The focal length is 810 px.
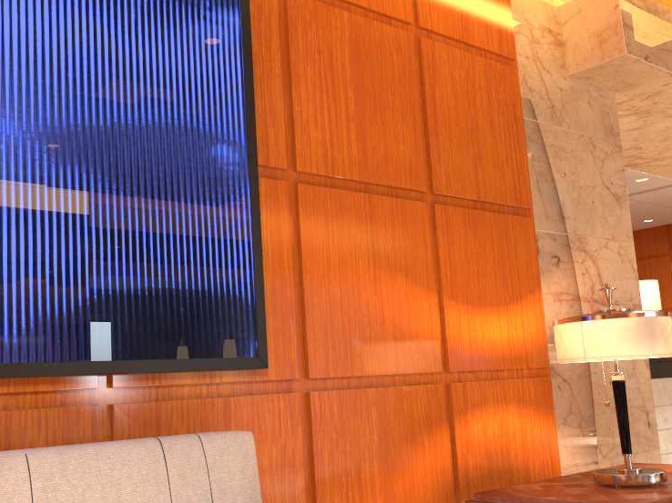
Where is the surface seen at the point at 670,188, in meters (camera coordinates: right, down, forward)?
(3.56, -0.67, 8.85)

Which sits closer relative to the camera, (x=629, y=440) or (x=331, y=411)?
(x=331, y=411)

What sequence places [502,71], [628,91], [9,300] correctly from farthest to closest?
1. [628,91]
2. [502,71]
3. [9,300]

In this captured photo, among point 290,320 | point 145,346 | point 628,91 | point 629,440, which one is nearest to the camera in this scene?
point 145,346

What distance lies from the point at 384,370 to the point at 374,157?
90 centimetres

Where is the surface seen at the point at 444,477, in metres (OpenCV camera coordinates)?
(0.45, 0.95, 3.40)

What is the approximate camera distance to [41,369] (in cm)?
226

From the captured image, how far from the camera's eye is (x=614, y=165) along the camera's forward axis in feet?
16.1

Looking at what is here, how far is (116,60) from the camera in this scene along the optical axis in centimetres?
260

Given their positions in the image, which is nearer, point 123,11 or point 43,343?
point 43,343

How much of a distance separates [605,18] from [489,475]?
2.60 meters

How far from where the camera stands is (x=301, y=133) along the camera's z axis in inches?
125

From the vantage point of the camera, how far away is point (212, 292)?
271 centimetres

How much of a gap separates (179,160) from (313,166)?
2.15ft

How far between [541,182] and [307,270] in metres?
1.79

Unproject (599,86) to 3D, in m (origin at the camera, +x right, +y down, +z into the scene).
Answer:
(1.57, -0.99, 4.94)

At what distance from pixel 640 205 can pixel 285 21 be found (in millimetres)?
7404

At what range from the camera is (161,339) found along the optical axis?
2.55 meters

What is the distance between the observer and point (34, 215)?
2330 millimetres

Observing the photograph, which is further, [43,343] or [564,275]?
[564,275]

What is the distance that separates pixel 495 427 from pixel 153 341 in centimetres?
181

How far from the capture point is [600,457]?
4288mm

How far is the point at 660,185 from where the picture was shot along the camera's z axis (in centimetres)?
864
